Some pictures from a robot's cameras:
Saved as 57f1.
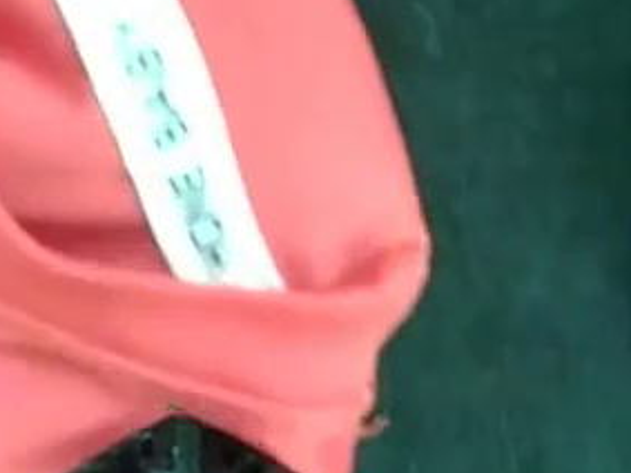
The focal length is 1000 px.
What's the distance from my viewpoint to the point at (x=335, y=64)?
0.118 m.

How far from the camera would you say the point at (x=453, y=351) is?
0.136 m.

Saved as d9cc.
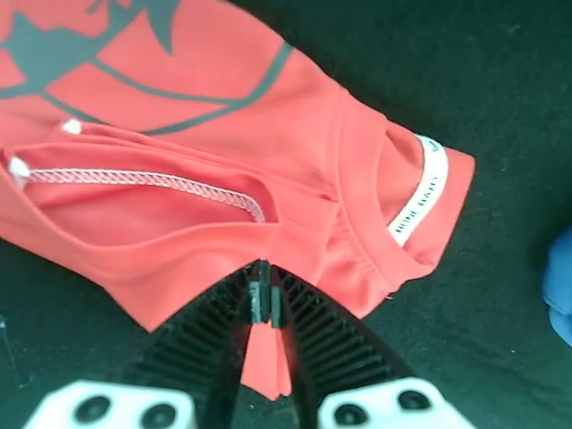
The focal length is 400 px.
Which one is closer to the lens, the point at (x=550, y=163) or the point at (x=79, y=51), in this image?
The point at (x=79, y=51).

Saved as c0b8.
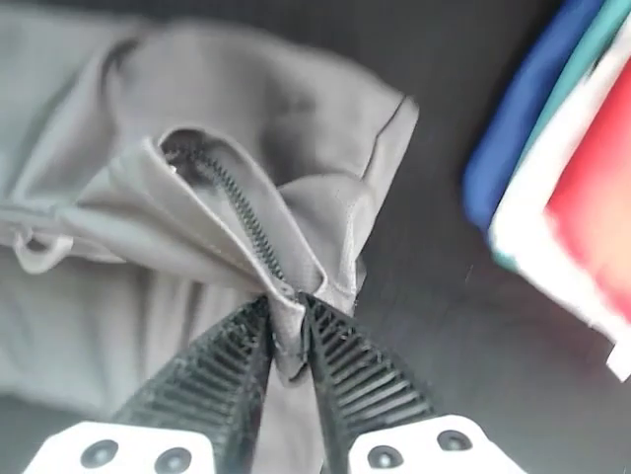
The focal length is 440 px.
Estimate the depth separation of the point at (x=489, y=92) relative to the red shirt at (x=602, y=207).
0.059 m.

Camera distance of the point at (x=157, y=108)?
0.217 m.

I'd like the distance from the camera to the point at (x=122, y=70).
0.216 m.

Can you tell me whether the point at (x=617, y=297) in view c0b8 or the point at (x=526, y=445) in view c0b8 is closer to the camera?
The point at (x=617, y=297) in view c0b8.

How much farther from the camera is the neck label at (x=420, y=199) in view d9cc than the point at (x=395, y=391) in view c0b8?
0.060 m.

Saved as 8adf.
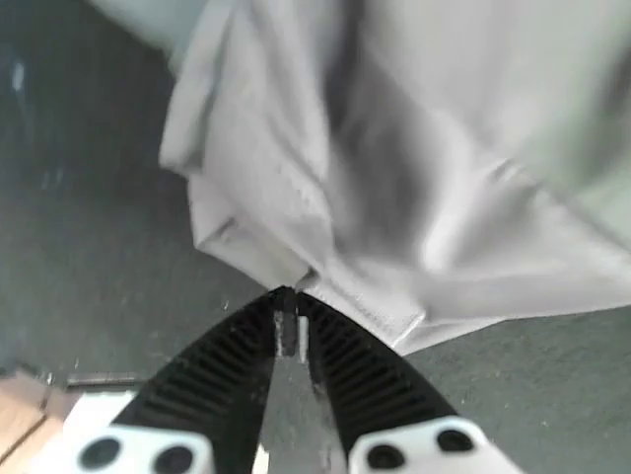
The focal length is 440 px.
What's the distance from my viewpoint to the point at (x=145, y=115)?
0.132 m.

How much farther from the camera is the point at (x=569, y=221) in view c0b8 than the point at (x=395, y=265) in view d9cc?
0.034 m.

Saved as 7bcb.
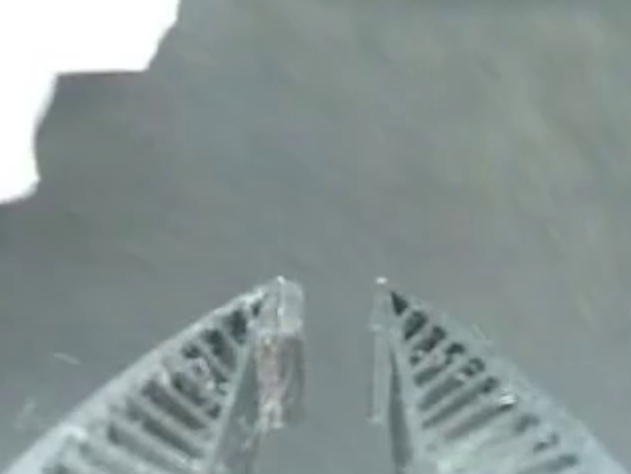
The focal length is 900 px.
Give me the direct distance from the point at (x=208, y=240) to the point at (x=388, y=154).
0.045 m.

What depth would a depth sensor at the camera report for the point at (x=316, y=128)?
0.203 m.

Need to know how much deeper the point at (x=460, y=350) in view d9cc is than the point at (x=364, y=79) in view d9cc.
0.040 m.

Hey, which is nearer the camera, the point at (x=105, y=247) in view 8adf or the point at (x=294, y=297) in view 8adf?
The point at (x=294, y=297) in view 8adf.

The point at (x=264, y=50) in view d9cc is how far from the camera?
0.145 m.

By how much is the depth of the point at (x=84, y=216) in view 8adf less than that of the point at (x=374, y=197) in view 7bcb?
0.043 m.

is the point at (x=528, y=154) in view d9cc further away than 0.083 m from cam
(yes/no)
Yes.

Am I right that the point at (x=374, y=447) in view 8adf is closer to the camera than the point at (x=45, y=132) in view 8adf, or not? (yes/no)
Yes.

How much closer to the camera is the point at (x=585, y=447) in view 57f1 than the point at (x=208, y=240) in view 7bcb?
0.061 m.

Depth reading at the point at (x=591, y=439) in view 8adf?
0.196 m.

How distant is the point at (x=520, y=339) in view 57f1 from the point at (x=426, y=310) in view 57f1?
0.014 m.

